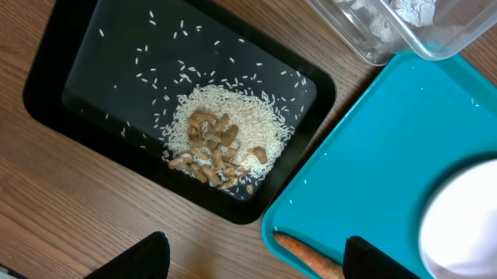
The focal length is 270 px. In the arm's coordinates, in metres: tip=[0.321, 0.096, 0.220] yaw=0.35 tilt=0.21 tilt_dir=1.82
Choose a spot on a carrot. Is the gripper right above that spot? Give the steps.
Carrot: at (328, 270)
Where the gripper would land: (253, 133)
Error right in the image ≈ 0.095 m
Error up in the image ≈ -0.171 m
Image right, in the arm's axes = (cos(yaw), sin(yaw)) = (cos(0.35), sin(0.35)) = (0.939, 0.343)
Image up, in the arm's axes = (-sin(yaw), cos(yaw)) = (-0.343, 0.939)
Move = error right * image right + error up * image up = 0.095 * (0.939, 0.343) + (-0.171) * (-0.343, 0.939) = (0.148, -0.128) m
Target = tip + move = (0.321, 0.096) + (0.148, -0.128) = (0.469, -0.032) m
Distance to move = sqrt(0.148^2 + (-0.128)^2) = 0.196 m
Lined up (within 0.02 m)? 0.196 >= 0.02, so no
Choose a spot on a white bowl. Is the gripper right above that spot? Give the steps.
White bowl: at (472, 223)
Where the gripper would land: (253, 133)
Error right in the image ≈ 0.280 m
Error up in the image ≈ -0.115 m
Image right, in the arm's axes = (cos(yaw), sin(yaw)) = (cos(0.35), sin(0.35)) = (0.939, 0.343)
Image up, in the arm's axes = (-sin(yaw), cos(yaw)) = (-0.343, 0.939)
Move = error right * image right + error up * image up = 0.280 * (0.939, 0.343) + (-0.115) * (-0.343, 0.939) = (0.302, -0.012) m
Target = tip + move = (0.321, 0.096) + (0.302, -0.012) = (0.623, 0.084) m
Distance to move = sqrt(0.302^2 + (-0.012)^2) = 0.302 m
Lined up (within 0.02 m)? 0.302 >= 0.02, so no
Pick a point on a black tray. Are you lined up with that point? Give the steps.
Black tray: at (83, 63)
Where the gripper would land: (253, 133)
Error right in the image ≈ -0.185 m
Error up in the image ≈ 0.074 m
Image right, in the arm's axes = (cos(yaw), sin(yaw)) = (cos(0.35), sin(0.35)) = (0.939, 0.343)
Image up, in the arm's axes = (-sin(yaw), cos(yaw)) = (-0.343, 0.939)
Move = error right * image right + error up * image up = -0.185 * (0.939, 0.343) + 0.074 * (-0.343, 0.939) = (-0.199, 0.006) m
Target = tip + move = (0.321, 0.096) + (-0.199, 0.006) = (0.122, 0.102) m
Distance to move = sqrt((-0.199)^2 + 0.006^2) = 0.199 m
Lined up (within 0.02 m)? 0.199 >= 0.02, so no
